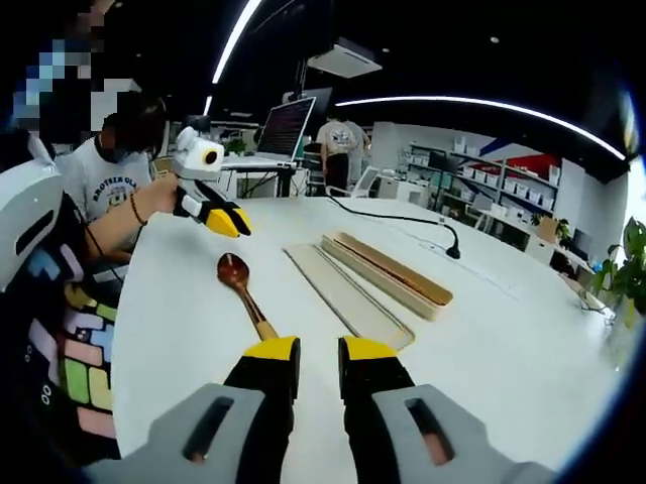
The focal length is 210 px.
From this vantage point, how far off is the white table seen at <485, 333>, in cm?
Its depth is about 19.3 centimetres.
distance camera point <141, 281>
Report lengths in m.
Roughly 0.195 metres.
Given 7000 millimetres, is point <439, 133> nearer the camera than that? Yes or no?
Yes.
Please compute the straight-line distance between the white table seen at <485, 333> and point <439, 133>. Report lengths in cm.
About 566.3 centimetres, straight-line.
